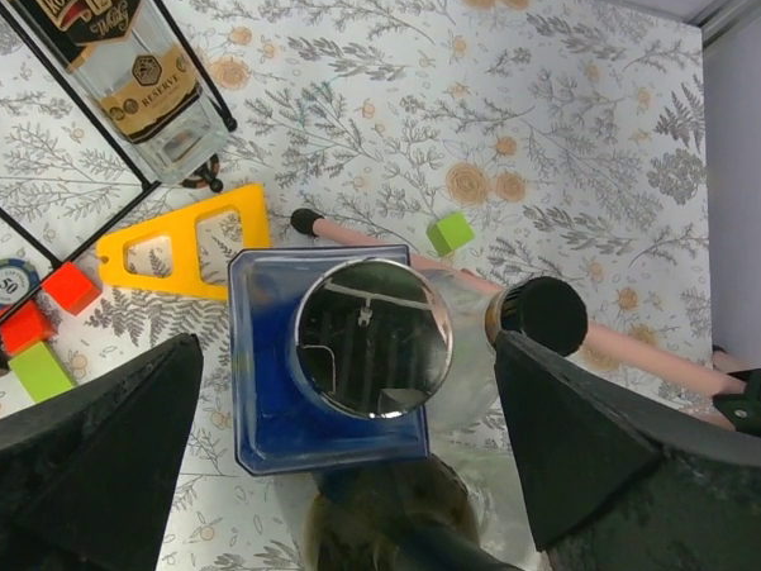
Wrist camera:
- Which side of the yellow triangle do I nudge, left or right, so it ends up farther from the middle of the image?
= right
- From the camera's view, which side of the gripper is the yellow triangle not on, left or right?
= right
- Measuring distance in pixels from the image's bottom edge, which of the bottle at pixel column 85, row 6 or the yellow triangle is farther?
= the bottle
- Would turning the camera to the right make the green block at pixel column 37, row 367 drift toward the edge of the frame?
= yes
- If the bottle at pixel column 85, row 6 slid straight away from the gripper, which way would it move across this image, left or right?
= left
